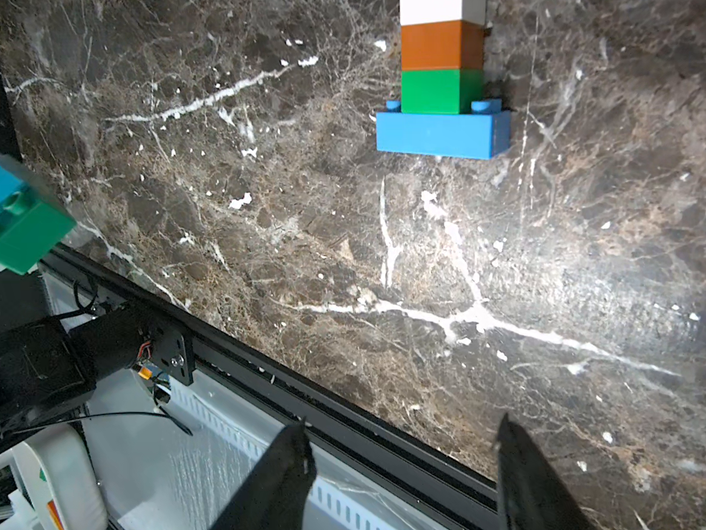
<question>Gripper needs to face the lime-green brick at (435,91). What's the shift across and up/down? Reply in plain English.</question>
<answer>Adjust 0.7 inches right and 1.9 inches up.</answer>
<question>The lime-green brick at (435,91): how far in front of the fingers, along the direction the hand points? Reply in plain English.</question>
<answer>Close to 5.3 inches.</answer>
